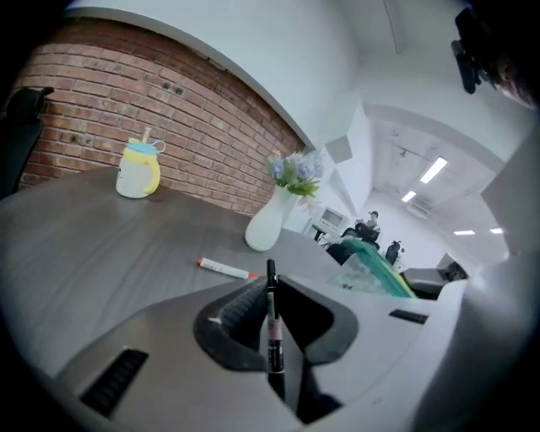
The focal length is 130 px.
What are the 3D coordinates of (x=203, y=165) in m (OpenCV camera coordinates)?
(-0.397, -0.292, 0.677)

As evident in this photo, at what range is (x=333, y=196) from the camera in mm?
2261

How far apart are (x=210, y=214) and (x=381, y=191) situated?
6000 mm

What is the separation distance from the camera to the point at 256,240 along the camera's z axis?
1.217 ft

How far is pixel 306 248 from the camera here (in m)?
0.595

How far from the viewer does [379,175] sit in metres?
3.541

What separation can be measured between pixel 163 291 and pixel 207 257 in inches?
4.78

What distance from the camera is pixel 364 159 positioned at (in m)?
2.163

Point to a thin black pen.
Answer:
(272, 333)

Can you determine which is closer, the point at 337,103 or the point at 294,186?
the point at 294,186

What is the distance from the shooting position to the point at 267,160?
34.1 cm

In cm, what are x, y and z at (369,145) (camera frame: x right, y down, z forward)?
(202.7, -143.8, 205.7)

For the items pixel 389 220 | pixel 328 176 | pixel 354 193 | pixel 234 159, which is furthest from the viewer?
pixel 389 220

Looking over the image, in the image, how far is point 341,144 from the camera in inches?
39.54

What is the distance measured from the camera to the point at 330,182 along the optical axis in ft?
6.271

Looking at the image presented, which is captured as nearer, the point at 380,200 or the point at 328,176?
the point at 328,176

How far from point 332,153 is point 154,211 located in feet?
4.691

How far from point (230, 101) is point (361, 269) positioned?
3.008 ft
